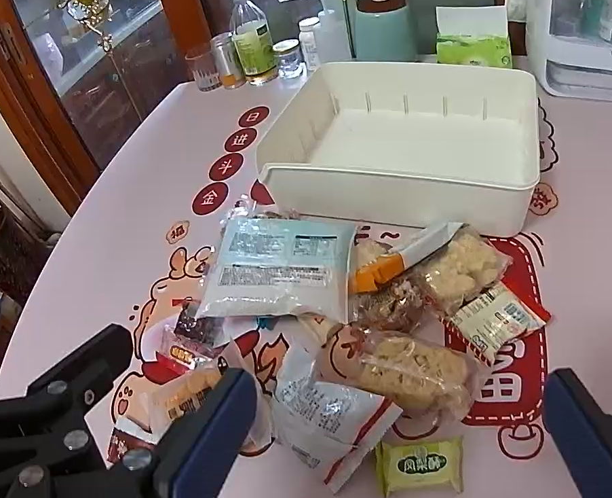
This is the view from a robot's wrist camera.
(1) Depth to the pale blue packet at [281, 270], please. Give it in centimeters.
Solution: ~39.3 centimeters
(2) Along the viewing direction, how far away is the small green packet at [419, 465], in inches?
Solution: ~11.0 inches
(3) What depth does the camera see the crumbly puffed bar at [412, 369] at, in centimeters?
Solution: ~31.9 centimeters
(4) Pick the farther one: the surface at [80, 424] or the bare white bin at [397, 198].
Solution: The bare white bin at [397, 198]
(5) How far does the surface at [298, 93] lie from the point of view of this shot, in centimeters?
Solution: ~53.6 centimeters
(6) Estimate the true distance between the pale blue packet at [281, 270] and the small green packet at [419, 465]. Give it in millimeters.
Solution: ~213 millimeters
